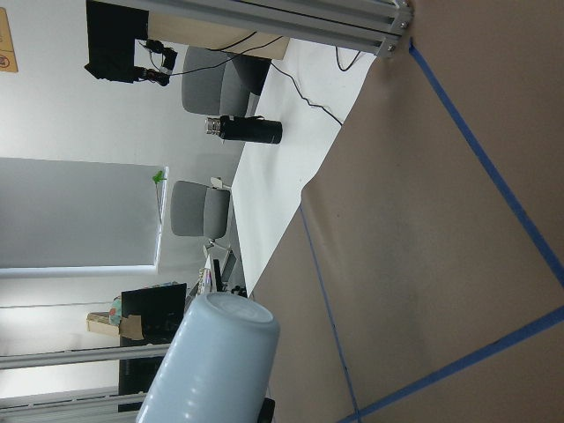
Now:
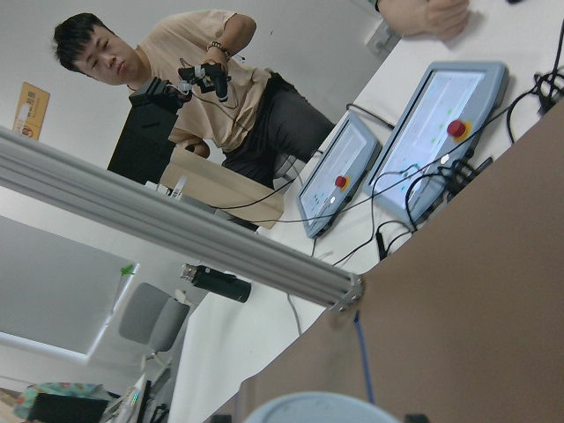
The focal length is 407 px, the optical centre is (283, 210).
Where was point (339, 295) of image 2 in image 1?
[386, 28]
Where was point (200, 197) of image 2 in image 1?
[197, 42]
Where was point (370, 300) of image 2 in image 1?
[423, 18]
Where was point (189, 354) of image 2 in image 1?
[242, 217]
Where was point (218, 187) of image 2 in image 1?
[213, 22]
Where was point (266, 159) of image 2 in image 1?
out of view
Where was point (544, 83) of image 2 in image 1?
out of view
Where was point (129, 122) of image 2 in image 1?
out of view
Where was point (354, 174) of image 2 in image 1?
out of view
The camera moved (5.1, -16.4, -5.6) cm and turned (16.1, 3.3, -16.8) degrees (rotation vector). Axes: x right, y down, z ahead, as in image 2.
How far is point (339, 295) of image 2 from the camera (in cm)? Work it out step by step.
In image 1: (386, 28)
Lens distortion: small
Without the rotation = (386, 28) rotated by (-16.1, -3.3, 16.8) degrees = (384, 183)
Disparity in y = 183 - 295 = -112 px
Pixels from centre = 183 - 210 = -27 px
Depth = (focal length · move down - pixels from centre · move ahead) / disparity = (407 · (-16.4) - (-27) · (-5.6)) / (-112) = (-6674.8 - 151.2) / (-112) = -6826 / (-112) = 60.9 cm
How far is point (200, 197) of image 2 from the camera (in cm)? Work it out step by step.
In image 1: (197, 42)
Lens distortion: small
Without the rotation = (197, 42) rotated by (-16.1, -3.3, 16.8) degrees = (213, 143)
Disparity in y = 143 - 197 = -54 px
Pixels from centre = 143 - 210 = -67 px
Depth = (focal length · move down - pixels from centre · move ahead) / disparity = (407 · (-16.4) - (-67) · (-5.6)) / (-54) = (-6674.8 - 375.2) / (-54) = -7050 / (-54) = 130.6 cm
